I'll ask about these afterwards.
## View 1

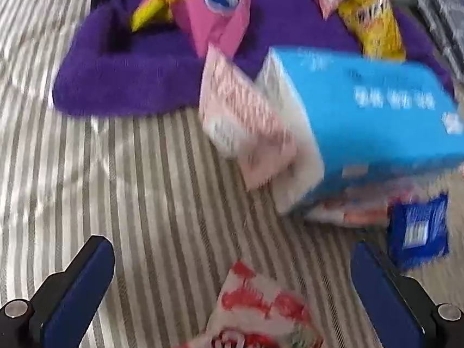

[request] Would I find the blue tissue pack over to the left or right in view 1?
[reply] right
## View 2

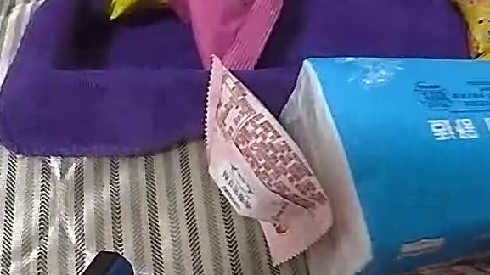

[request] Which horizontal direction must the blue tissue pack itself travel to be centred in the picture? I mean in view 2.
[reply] left
